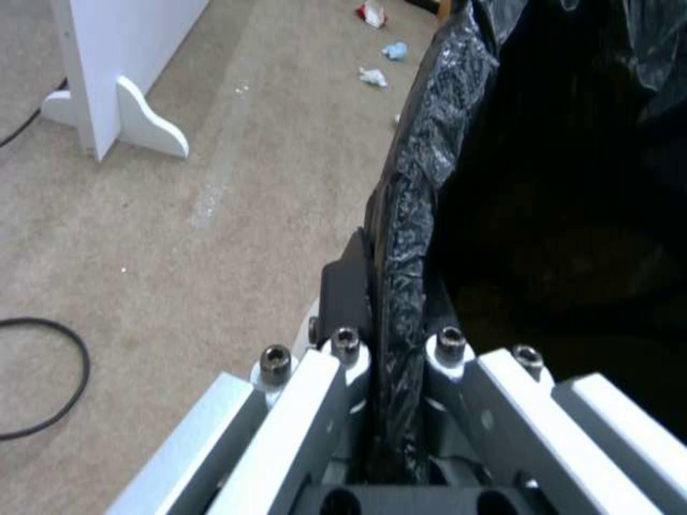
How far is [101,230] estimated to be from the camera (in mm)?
619

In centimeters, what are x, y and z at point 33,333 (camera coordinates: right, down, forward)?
(-44.2, 8.3, 49.3)

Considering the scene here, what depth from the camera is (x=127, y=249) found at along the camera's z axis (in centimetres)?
61.5

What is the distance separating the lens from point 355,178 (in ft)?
3.067

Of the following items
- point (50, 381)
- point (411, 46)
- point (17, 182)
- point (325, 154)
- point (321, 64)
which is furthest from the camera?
point (411, 46)

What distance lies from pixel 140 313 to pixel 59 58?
0.648m

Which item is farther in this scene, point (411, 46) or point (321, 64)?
point (411, 46)

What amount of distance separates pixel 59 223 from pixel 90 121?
0.151 meters

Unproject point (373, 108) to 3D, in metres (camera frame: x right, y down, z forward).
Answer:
(0.106, -0.380, 1.198)

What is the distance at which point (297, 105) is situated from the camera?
3.487ft

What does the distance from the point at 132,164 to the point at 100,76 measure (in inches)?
5.41

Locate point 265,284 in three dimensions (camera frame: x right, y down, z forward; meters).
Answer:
(-0.146, 0.040, 0.660)

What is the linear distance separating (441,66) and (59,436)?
554mm

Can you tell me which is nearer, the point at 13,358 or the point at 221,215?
the point at 13,358

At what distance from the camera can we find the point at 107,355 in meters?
0.506

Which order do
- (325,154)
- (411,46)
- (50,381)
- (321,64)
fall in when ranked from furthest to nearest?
(411,46)
(321,64)
(325,154)
(50,381)

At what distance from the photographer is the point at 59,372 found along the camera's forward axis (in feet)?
1.560

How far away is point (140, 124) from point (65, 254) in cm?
26.9

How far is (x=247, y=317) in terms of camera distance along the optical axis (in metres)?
0.610

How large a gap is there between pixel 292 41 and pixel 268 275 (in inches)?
35.42

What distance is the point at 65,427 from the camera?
44.3 cm

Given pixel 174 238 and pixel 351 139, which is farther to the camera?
pixel 351 139

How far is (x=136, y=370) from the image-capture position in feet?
1.666
